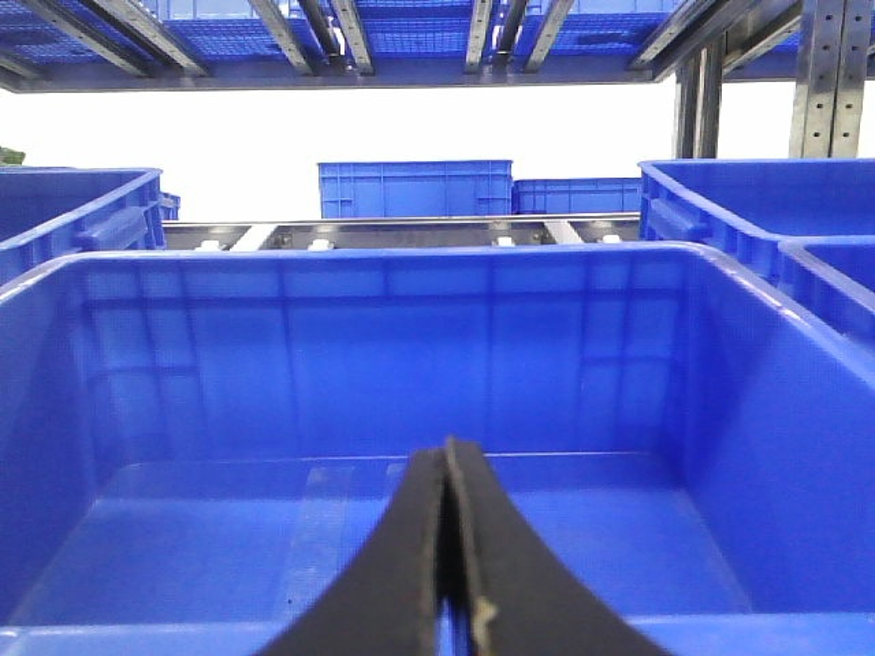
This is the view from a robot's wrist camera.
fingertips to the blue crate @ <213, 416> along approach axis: 13.0 in
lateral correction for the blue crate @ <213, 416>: Left
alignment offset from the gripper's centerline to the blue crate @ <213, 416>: Left by 6.4 in; down by 6.7 in
